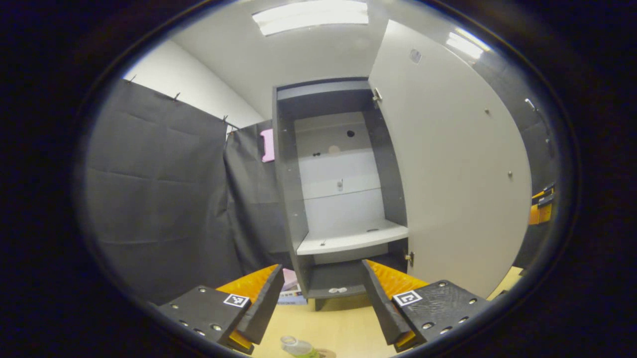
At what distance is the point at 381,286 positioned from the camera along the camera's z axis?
91 mm

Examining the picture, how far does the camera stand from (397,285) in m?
0.083

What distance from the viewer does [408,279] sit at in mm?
85

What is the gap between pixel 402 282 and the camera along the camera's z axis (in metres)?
0.084

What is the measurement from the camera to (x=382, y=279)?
0.097m

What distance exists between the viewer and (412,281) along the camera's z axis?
8.1 centimetres

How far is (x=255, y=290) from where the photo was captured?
0.278ft
